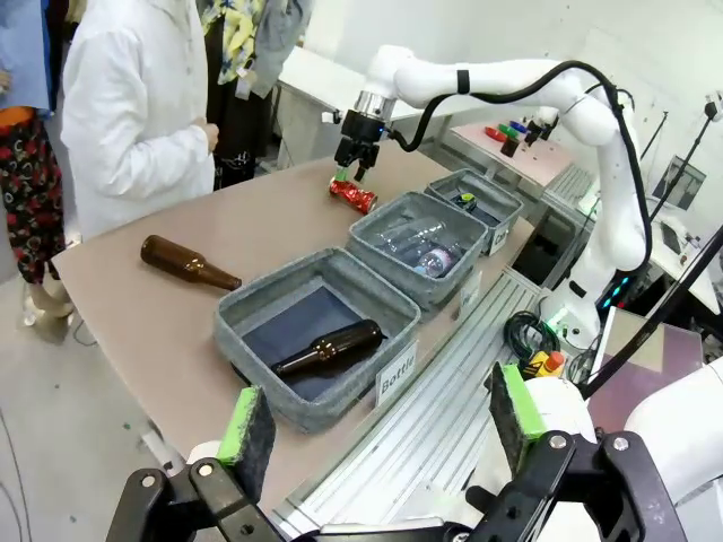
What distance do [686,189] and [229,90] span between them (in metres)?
3.189

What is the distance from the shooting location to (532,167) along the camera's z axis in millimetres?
2208

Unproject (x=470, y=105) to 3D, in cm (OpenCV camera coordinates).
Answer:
(76.9, -121.5, 266.1)

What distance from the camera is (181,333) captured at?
0.609 m

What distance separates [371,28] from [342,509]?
8.771 ft

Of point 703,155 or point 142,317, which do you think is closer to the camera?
point 142,317

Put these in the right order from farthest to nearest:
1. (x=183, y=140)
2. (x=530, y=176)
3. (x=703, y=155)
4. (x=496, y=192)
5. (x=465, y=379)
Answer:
(x=703, y=155) > (x=530, y=176) > (x=496, y=192) > (x=465, y=379) > (x=183, y=140)

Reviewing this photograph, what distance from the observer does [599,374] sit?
2.218ft

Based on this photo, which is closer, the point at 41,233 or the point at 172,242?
the point at 172,242

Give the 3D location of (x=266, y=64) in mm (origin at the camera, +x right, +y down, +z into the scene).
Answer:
(-376, -832, 1430)

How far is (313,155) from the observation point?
2638 mm

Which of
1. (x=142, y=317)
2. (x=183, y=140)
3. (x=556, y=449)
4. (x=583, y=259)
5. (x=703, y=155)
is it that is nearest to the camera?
(x=556, y=449)

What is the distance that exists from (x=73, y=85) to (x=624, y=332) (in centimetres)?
154.5

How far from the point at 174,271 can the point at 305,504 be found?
17.70 inches

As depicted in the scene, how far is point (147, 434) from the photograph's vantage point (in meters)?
1.212

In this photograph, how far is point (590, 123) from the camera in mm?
721

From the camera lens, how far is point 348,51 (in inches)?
91.98

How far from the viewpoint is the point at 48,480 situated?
95.9 centimetres

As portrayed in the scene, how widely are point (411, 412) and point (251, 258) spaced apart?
43.9 centimetres

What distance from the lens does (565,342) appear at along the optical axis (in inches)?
40.75

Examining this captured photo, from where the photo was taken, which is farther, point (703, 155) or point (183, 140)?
point (703, 155)

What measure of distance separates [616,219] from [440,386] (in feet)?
1.909

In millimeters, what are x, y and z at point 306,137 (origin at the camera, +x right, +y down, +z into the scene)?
(-364, -924, 2582)
